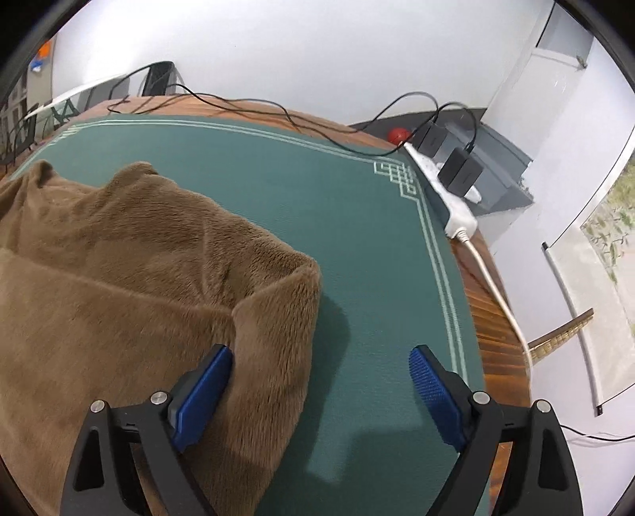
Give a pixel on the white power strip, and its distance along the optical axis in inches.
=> 456,198, 12.8 inches
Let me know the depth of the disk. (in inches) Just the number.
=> Not in frame.
